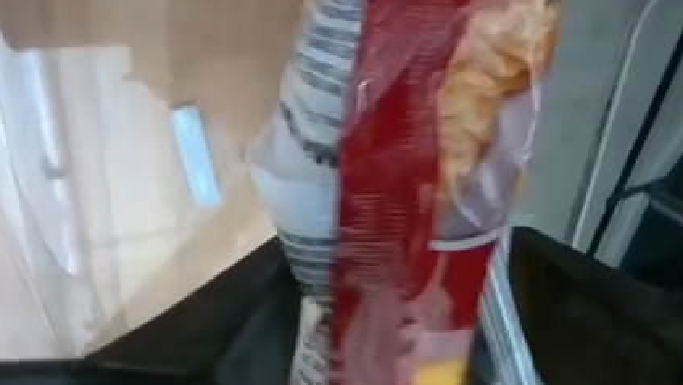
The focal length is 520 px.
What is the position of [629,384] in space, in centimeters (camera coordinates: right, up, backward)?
(3.7, -2.4, -6.6)

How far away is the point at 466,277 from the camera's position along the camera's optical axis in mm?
86

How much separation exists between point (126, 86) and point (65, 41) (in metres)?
0.02

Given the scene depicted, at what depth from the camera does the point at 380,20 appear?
74 millimetres

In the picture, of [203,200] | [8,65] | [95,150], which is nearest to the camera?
[8,65]

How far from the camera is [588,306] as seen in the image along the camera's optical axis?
7.4cm

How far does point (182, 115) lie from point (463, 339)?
0.12 metres

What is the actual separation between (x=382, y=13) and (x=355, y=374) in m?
0.06

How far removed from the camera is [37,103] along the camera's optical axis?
149 mm

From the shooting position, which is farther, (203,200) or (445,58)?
(203,200)

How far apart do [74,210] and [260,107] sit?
6.9 centimetres

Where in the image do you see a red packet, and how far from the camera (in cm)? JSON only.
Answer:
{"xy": [427, 142], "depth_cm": 7.8}

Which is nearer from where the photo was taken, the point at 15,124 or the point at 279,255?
the point at 279,255

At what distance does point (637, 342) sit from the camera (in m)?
0.06

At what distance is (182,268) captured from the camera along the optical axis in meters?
0.20

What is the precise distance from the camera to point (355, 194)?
3.21 inches

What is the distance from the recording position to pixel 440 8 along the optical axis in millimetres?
72

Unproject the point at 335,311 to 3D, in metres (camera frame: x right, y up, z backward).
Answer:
(-0.001, -0.020, -0.089)
